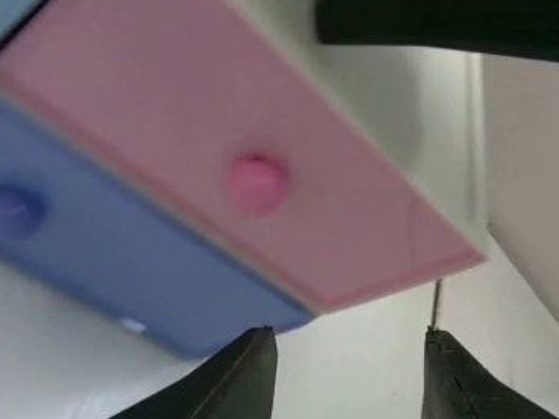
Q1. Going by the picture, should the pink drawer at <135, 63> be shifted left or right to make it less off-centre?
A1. Right.

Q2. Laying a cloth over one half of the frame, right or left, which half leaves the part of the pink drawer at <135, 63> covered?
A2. Left.

